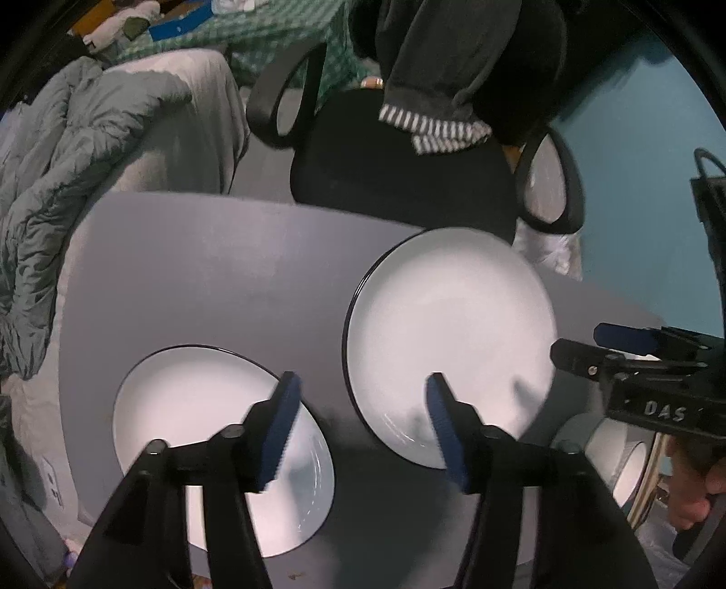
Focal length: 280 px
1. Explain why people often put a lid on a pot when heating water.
A lid keeps heat and steam in, so the water boils sooner and less energy is used.
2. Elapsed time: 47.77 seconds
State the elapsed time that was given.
The elapsed time given is 47.77 seconds.
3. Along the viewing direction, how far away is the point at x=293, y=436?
169 millimetres
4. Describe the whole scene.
A gray table holds two empty white dishes with dark rims, seen from above with black gripper parts reaching in from the edges. Behind the table is a black chair with a dark cloth draped over it, and a gray quilted cover lies on the left. A hand is partly visible at the right edge, near some white cups.
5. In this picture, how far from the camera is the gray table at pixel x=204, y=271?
189 millimetres
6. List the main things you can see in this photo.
There are two round white dishes with dark rims, a gray table, a black chair with a dark cloth on it, a gray quilted cover, a green checked cloth, white cups, black gripper parts and part of a hand.
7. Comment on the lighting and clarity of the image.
The lighting is fairly dim, with darkened corners, but the main objects are clear enough to make out.
